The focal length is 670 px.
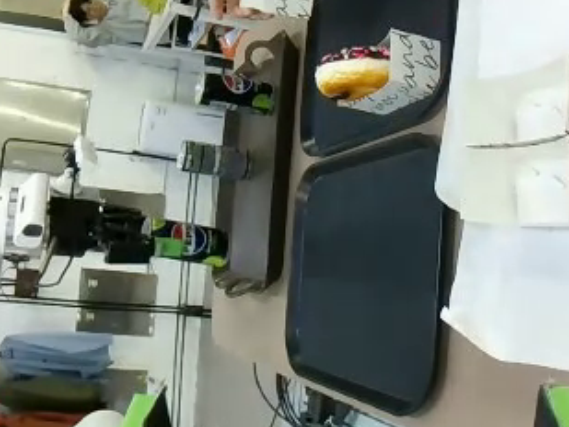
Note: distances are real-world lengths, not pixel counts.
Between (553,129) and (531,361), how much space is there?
0.492ft

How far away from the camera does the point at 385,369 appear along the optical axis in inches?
23.28

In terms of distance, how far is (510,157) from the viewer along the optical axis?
1.327ft

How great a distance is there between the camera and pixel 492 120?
0.431 meters

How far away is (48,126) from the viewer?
3142 mm

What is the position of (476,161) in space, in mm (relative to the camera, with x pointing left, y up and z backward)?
(-130, 36, -442)

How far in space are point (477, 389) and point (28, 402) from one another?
2924mm

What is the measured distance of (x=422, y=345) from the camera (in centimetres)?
54.6

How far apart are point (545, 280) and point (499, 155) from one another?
0.281 ft

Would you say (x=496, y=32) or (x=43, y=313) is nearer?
(x=496, y=32)

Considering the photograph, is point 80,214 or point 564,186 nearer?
point 564,186

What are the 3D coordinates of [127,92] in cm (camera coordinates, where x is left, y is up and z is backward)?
(77.2, 59.1, -321.0)

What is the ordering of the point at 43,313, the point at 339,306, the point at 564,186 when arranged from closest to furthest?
the point at 564,186
the point at 339,306
the point at 43,313

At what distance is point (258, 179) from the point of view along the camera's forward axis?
83.3 centimetres

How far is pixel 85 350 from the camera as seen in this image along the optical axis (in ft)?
9.917

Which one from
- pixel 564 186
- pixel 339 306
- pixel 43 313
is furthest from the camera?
pixel 43 313

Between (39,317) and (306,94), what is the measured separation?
258.1 centimetres

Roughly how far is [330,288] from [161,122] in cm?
173.7

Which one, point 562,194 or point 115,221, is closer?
point 562,194

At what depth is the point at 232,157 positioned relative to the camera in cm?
88.2

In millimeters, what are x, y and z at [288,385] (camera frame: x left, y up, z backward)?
(-4, -252, -963)

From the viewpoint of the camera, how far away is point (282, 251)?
2.646ft

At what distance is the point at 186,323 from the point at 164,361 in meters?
0.215
